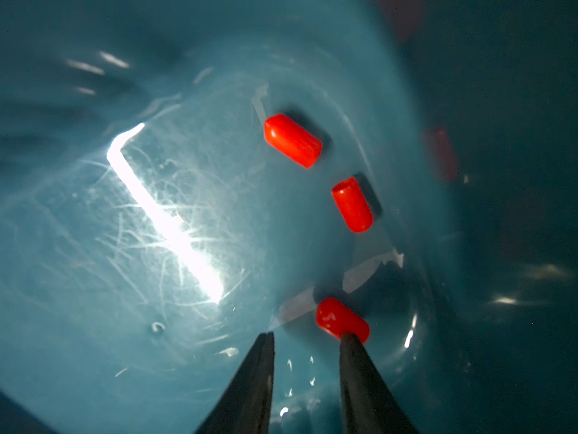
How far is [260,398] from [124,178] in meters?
0.083

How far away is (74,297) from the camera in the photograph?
0.342 feet

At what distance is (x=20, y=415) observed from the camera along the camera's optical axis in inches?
5.00

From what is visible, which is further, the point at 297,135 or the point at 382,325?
the point at 382,325

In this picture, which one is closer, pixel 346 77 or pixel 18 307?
pixel 346 77

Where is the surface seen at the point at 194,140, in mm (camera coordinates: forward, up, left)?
(82, 24, 31)

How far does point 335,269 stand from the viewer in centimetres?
9.8

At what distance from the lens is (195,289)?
0.335 feet

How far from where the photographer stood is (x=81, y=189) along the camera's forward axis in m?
0.089

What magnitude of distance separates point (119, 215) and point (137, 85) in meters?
0.044

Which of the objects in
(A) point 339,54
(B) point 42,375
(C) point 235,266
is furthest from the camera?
(B) point 42,375

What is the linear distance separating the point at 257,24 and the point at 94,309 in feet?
0.386

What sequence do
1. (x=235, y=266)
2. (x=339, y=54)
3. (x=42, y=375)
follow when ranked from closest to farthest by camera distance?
(x=339, y=54) → (x=235, y=266) → (x=42, y=375)

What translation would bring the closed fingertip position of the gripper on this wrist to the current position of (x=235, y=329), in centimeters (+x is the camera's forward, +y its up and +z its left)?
(1.3, 0.3, 3.0)

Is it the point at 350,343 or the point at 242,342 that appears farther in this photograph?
the point at 242,342

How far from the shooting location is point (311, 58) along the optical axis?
0.241ft

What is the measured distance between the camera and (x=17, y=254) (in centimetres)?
9.8

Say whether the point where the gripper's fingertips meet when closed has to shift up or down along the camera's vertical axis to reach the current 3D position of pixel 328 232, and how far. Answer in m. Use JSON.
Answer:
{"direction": "up", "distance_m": 0.044}

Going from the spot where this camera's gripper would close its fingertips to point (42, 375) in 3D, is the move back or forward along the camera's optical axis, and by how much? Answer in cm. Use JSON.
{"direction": "forward", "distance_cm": 2.3}

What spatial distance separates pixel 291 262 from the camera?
9.7 cm

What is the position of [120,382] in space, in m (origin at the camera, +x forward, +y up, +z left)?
(0.120, -0.072, 0.079)

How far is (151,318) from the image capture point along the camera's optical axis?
0.352ft

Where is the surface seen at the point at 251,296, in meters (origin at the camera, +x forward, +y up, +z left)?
(0.103, -0.030, 0.015)

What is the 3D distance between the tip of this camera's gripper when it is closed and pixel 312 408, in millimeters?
45

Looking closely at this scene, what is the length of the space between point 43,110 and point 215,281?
0.228ft

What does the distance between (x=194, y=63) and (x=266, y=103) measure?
23 millimetres
